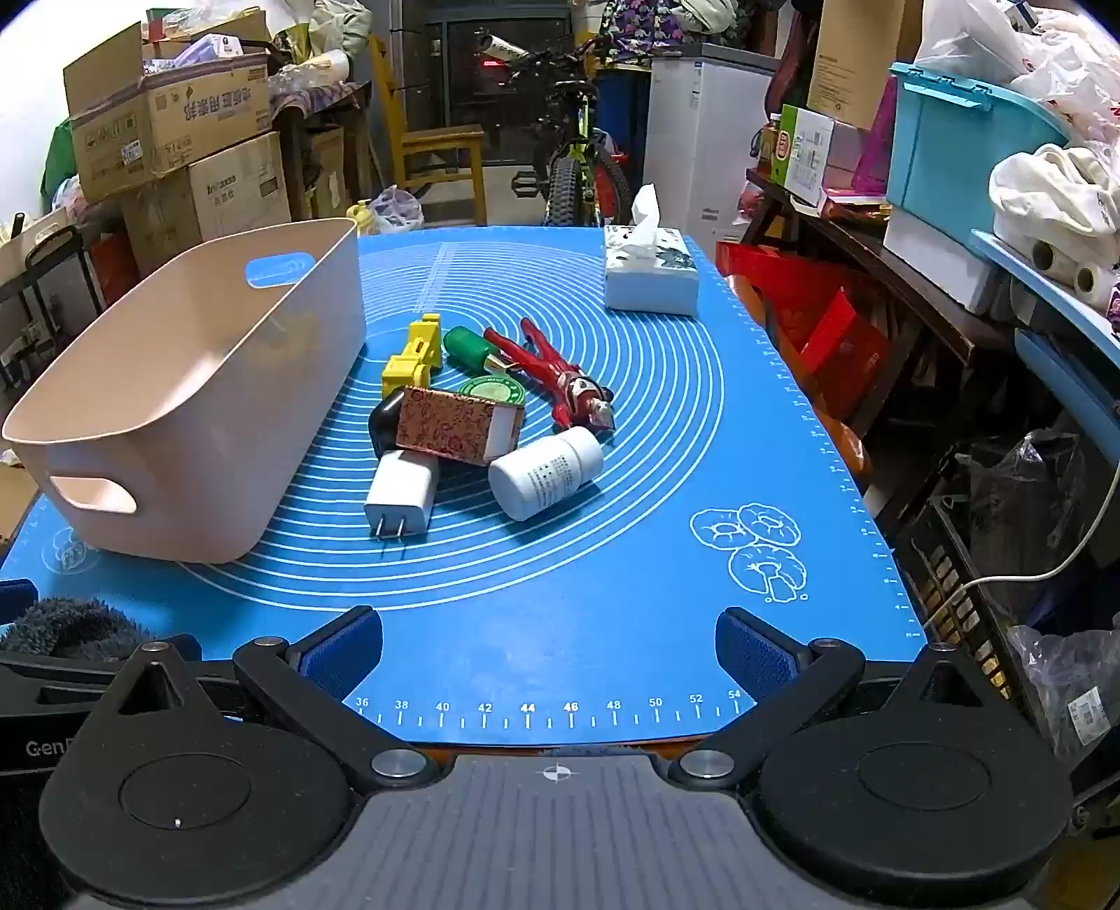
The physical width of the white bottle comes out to 3 centimeters.
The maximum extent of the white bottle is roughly 7 centimeters.
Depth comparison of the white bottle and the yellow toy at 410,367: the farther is the yellow toy.
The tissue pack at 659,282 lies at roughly 45 centimeters from the camera.
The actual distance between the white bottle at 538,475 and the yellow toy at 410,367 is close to 13 centimeters.
